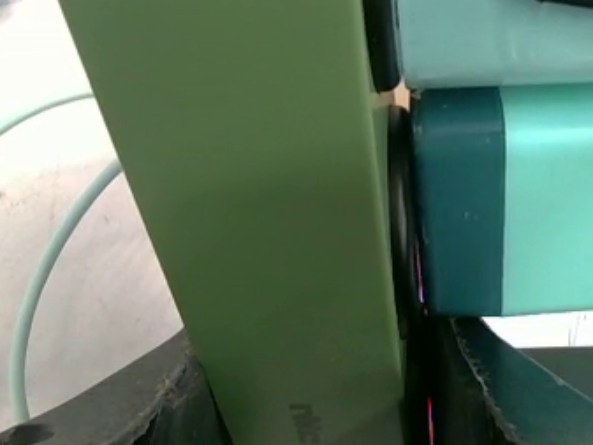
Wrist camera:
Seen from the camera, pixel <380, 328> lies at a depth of 93 millimeters.
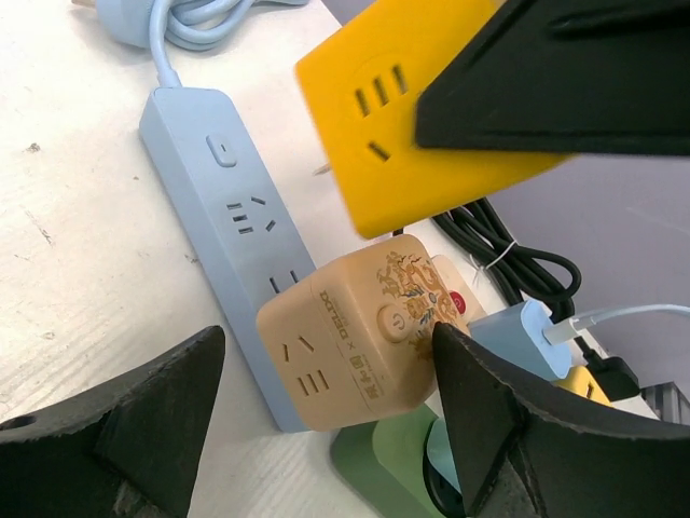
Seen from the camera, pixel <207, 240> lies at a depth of 187 millimeters.
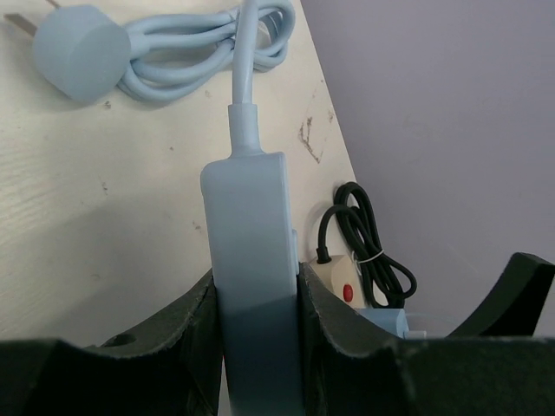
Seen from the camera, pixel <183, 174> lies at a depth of 200 millimeters.
